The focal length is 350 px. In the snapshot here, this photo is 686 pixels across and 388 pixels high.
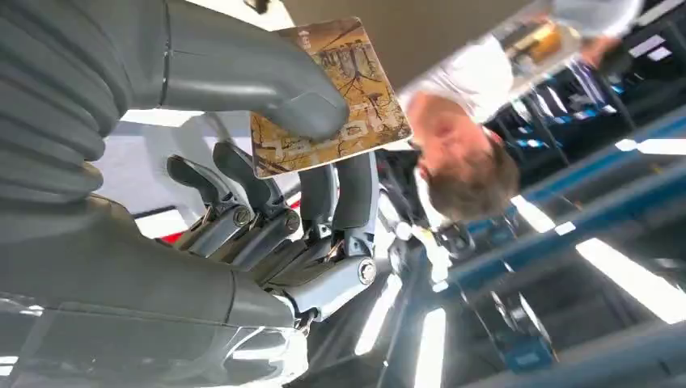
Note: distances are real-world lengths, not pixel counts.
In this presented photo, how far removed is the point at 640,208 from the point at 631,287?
129.5 centimetres

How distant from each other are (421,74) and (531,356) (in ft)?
7.12

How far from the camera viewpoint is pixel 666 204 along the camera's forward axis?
311.1cm

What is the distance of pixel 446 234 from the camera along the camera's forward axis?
2.15 meters

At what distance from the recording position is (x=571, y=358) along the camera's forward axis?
206.3 cm

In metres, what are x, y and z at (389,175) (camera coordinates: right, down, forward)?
(0.279, -0.126, 2.137)

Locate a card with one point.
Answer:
[370,85]

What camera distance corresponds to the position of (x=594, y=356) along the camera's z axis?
6.554 ft

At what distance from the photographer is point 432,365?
115.37 inches

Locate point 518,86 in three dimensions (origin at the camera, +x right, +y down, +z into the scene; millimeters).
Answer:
(1237, -785, 2468)

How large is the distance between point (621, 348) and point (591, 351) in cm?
14.5

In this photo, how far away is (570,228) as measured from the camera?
3.37 m

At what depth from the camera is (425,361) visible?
3.02 metres

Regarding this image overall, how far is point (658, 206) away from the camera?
3150 mm

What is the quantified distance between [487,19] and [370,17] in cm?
10.5
